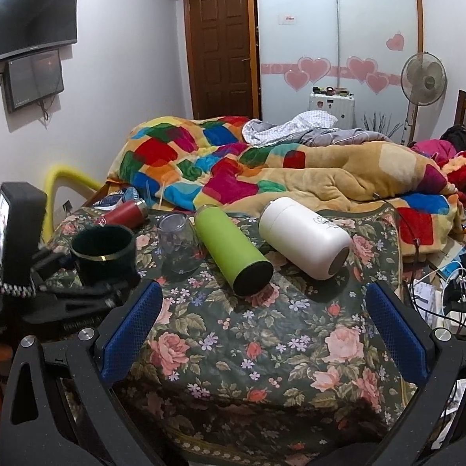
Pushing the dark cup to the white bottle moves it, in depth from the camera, farther
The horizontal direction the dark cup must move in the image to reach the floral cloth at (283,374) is right.
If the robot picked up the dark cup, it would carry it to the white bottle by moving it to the right in the frame.
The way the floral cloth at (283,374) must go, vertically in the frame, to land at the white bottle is up.
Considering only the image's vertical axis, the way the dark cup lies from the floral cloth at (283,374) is up.
